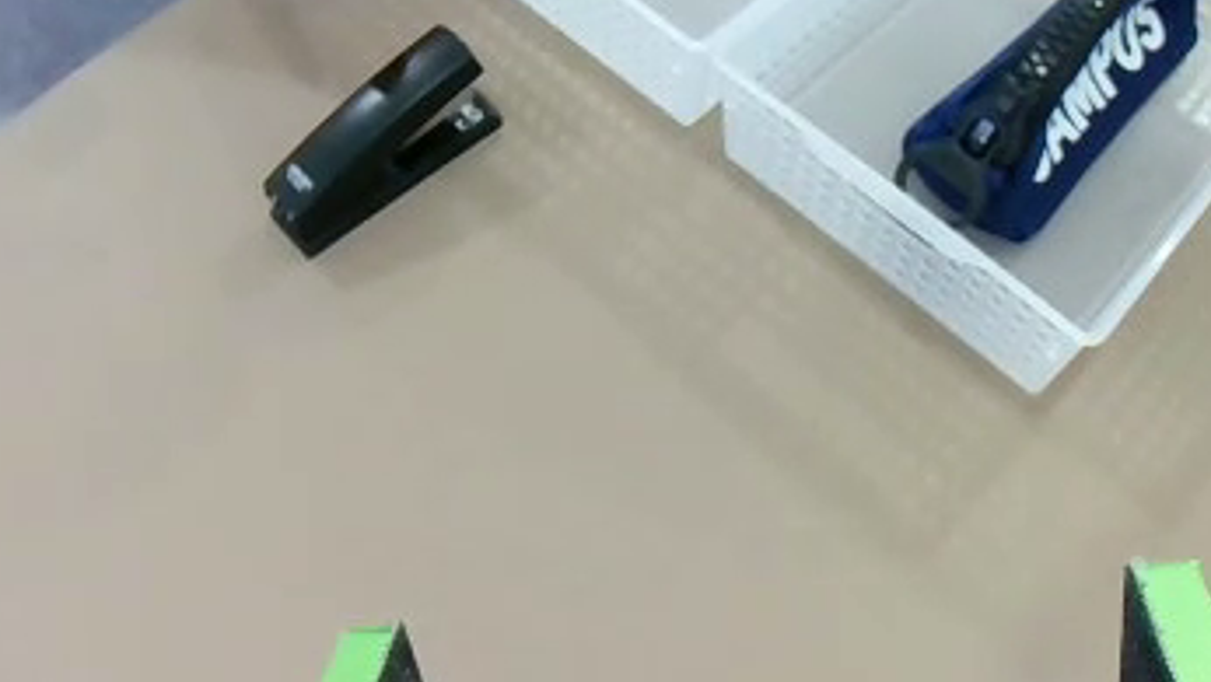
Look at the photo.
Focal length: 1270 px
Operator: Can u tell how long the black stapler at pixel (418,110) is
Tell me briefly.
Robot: It's about 115mm long.
